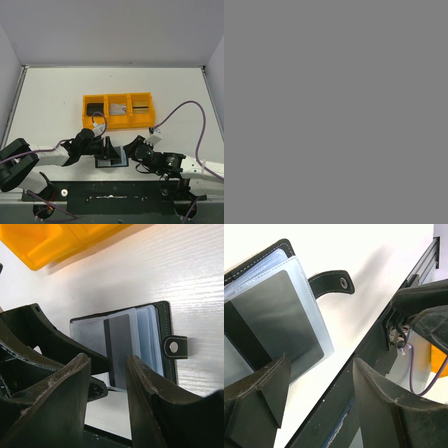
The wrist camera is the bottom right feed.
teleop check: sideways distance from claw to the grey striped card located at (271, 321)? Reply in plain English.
Looks like 35 millimetres to the left.
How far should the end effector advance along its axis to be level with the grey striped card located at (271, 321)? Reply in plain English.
It's 19 millimetres.
